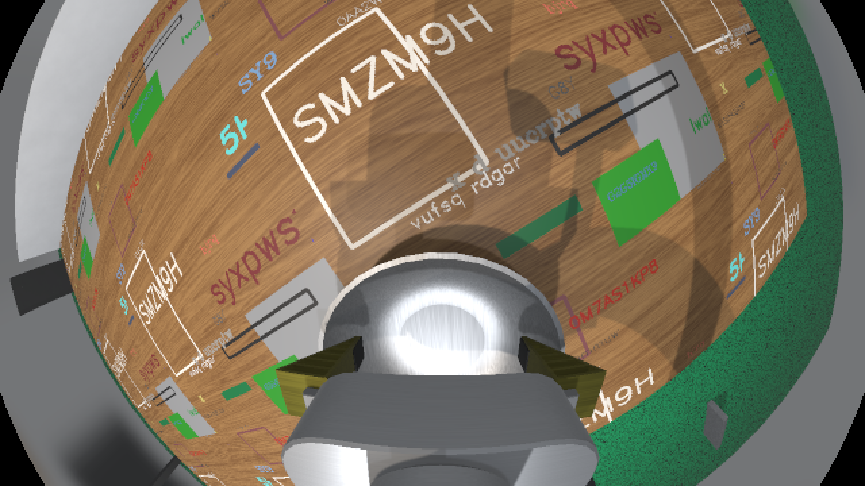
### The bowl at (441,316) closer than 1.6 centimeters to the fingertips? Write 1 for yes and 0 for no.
0

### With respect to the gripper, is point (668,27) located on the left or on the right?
right

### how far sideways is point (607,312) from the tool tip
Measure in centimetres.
right 12.7 centimeters

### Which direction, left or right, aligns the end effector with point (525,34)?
right

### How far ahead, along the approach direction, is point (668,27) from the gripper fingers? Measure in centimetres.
around 0.7 centimeters

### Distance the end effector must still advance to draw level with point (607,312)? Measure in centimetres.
around 2.4 centimeters

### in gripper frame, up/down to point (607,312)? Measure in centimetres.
up 0.9 centimeters

